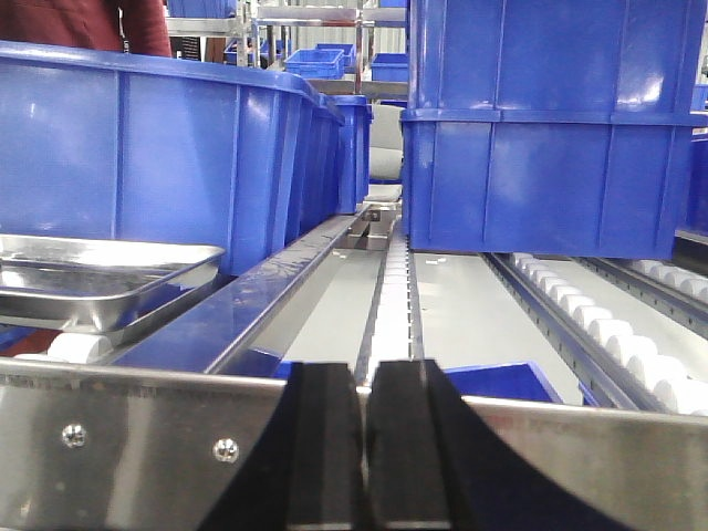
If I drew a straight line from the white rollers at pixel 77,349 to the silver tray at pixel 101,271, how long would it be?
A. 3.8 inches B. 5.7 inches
B
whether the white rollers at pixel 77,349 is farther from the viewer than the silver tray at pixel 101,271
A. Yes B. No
B
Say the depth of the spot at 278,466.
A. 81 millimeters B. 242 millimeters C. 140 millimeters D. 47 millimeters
A
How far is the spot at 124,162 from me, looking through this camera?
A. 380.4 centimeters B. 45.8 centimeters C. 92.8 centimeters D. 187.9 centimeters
B
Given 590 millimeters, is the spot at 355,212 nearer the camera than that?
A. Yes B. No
B
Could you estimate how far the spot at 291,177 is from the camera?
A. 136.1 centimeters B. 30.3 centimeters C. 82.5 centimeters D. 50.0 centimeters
D
